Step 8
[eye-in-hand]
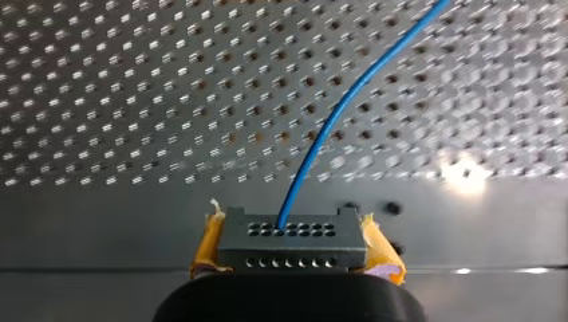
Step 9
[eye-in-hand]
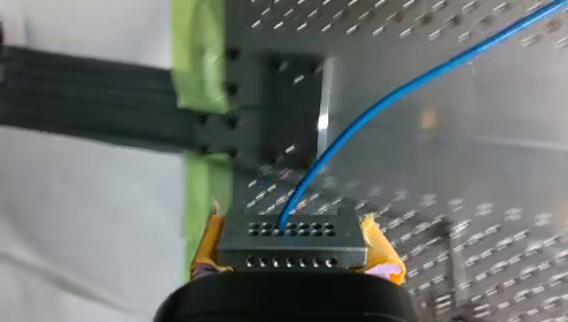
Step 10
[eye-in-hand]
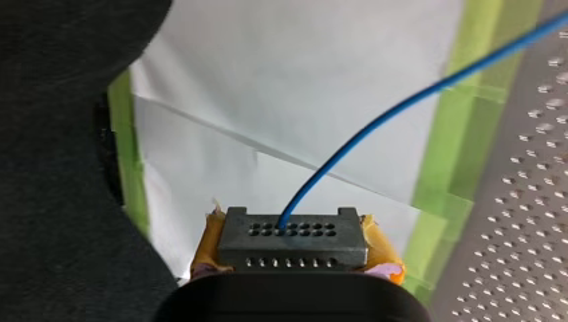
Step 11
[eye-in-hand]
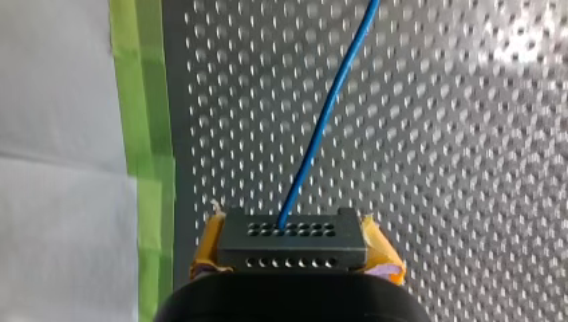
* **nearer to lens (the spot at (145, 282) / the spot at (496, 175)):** the spot at (496, 175)
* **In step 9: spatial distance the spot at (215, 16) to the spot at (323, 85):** 11.1 cm
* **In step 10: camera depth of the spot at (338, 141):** 41.0 cm
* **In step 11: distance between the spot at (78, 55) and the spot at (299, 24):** 21.3 cm
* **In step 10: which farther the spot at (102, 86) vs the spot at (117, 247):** the spot at (117, 247)
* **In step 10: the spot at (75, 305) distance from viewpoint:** 51.9 cm
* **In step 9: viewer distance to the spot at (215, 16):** 34.3 cm
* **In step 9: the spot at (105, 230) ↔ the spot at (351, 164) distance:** 29.3 cm
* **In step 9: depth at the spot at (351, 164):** 33.4 cm
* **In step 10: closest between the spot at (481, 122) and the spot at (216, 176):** the spot at (481, 122)
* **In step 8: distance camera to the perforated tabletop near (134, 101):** 30.4 cm
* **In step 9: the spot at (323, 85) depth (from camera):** 32.3 cm
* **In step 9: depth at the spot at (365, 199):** 33.7 cm
